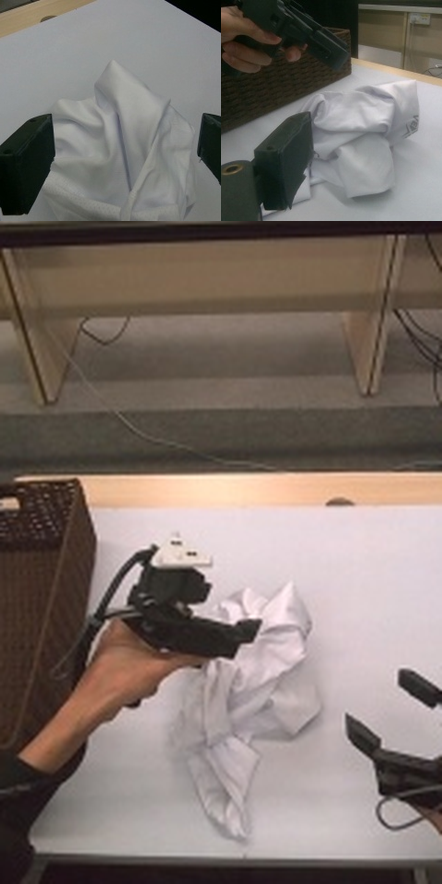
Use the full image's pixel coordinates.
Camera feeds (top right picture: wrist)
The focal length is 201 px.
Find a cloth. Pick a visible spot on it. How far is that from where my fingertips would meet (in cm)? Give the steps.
Where the fingertips would meet: pixel (377, 121), depth ~ 11.2 cm
Cloth: pixel (364, 124), depth ~ 22.4 cm
Ahead = object depth - fingertip depth = 22.4 - 11.2 = 11.2 cm
Right of the fingertips ~ -0.5 cm
Down from the fingertips ~ 1.0 cm
Straight-line distance = sqrt(ahead**2 + right**2 + down**2) = sqrt(11.2**2 + (-0.5)**2 + 1.0**2) = 11.3 cm
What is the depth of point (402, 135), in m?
0.256
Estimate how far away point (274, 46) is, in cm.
23.2
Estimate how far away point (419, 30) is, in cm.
160.7
